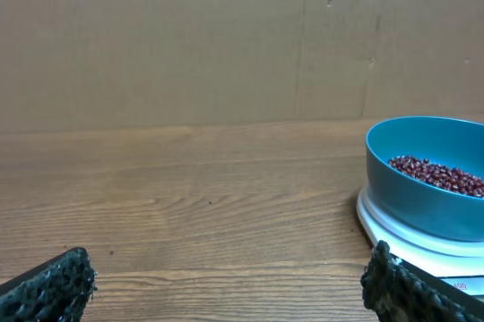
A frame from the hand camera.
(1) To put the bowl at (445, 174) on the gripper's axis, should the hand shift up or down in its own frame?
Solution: Down.
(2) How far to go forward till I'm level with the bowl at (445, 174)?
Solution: 21.7 cm.
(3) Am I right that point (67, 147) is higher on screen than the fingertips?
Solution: Yes.
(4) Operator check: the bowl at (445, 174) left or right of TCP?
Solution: Right.
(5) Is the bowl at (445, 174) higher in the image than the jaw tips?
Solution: Yes.
